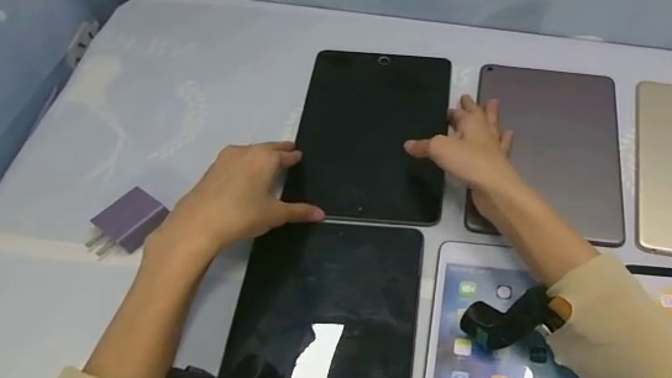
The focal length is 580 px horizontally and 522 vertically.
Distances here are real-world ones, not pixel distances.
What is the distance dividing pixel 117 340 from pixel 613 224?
37.3cm

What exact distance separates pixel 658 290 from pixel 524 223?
148mm

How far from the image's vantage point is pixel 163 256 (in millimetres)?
388

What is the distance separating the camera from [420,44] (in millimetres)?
589

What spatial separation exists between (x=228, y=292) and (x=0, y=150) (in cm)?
27.4

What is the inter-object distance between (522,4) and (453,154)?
0.811ft

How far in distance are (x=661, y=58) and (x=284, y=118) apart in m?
0.391

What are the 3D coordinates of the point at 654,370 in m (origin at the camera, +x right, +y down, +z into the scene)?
(0.179, 0.115, 0.312)

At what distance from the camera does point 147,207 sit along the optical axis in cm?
49.1

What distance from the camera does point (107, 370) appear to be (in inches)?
14.57

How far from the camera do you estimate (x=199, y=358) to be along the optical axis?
439 millimetres

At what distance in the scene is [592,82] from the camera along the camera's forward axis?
0.541 metres

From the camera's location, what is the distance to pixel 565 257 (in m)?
0.366

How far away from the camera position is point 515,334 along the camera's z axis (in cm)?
38.7

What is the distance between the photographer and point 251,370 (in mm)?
408

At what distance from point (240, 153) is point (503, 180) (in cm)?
19.0

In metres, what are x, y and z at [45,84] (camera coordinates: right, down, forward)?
(-0.276, -0.114, 0.615)

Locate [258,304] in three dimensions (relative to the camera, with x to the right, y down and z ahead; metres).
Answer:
(-0.059, 0.100, 0.481)
